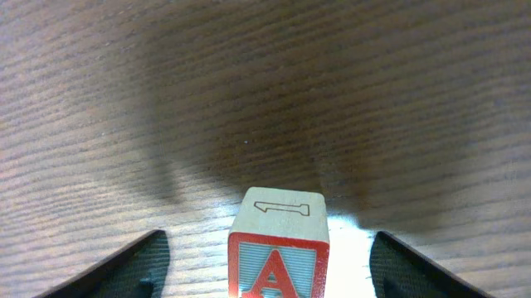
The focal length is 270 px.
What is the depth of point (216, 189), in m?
0.109
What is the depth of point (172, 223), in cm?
11.7
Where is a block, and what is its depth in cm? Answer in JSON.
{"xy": [279, 241], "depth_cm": 7.6}
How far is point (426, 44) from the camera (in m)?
0.085
